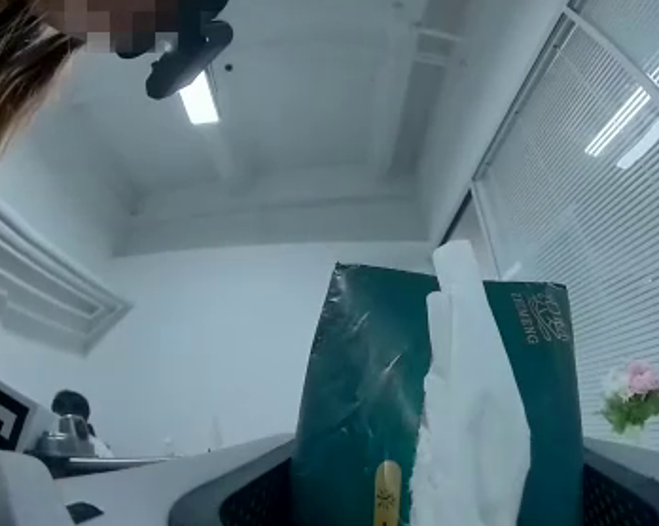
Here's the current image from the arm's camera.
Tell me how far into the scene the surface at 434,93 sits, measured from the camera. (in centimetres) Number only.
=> 227.0
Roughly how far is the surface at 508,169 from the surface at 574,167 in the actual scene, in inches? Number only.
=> 20.0
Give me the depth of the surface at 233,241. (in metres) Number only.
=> 2.850
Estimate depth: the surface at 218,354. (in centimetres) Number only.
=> 231.7
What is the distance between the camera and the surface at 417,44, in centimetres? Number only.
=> 184.9
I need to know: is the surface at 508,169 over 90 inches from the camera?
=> no
